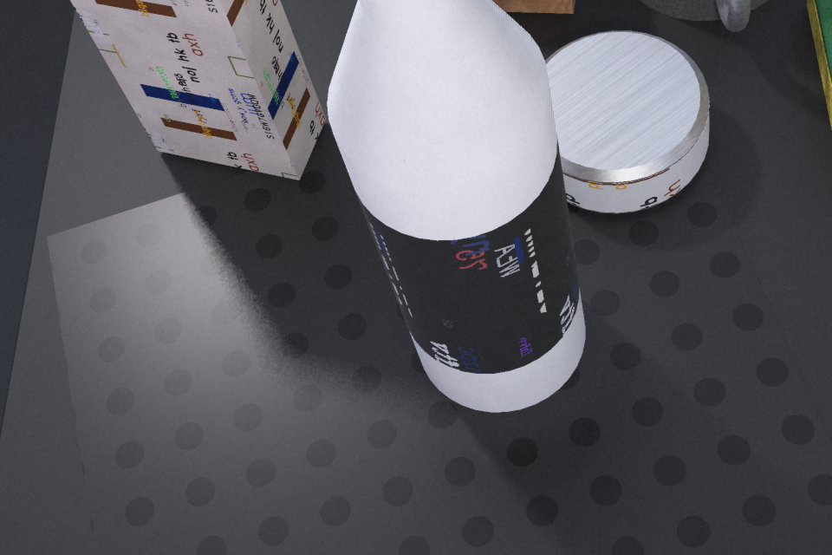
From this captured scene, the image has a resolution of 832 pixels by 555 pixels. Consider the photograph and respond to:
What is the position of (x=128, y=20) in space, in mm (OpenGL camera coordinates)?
(-125, 112, -626)

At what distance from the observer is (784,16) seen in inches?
27.85

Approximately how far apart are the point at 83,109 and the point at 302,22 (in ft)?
0.407

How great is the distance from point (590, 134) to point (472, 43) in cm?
21.3

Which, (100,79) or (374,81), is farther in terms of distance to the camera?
(100,79)

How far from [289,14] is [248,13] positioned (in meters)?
0.150

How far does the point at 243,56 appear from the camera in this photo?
621 mm

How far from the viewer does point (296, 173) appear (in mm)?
701

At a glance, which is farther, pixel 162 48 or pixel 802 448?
pixel 162 48

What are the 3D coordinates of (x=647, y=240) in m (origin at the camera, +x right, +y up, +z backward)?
(0.106, 0.017, -0.658)

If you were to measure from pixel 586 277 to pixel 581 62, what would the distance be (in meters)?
0.101

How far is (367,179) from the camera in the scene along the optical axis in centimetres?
48.4

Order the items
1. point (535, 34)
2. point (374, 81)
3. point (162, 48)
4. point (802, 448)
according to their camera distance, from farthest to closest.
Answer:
point (535, 34) → point (162, 48) → point (802, 448) → point (374, 81)

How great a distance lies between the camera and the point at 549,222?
523 mm

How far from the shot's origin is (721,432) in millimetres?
607

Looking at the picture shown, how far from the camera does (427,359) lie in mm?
612

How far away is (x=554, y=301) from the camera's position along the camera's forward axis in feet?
1.862

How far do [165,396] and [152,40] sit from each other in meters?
0.162

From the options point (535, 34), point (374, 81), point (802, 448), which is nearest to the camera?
point (374, 81)

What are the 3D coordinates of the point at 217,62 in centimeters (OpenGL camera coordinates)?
(-8.7, 9.5, -63.2)

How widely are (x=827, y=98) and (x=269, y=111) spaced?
0.854 feet

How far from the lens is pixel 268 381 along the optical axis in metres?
0.656

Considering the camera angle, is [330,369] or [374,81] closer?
[374,81]
